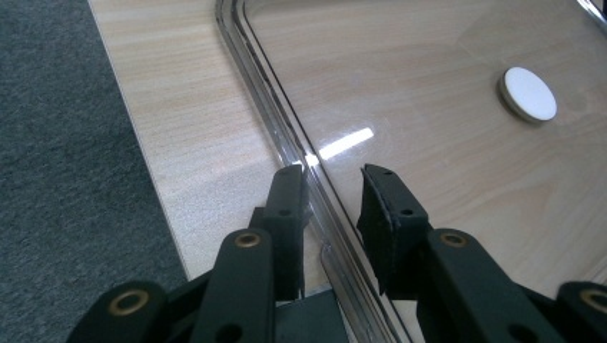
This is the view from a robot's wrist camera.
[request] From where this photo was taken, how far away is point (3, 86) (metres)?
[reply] About 0.702 m.
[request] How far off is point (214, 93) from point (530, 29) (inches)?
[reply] About 8.7 in.
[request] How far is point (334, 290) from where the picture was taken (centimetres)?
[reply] About 8.8 cm.
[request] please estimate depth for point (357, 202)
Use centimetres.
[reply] About 10.4 cm.
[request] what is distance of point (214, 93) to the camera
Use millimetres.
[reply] About 120 mm.
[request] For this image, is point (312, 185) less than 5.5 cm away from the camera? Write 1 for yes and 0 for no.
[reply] 0
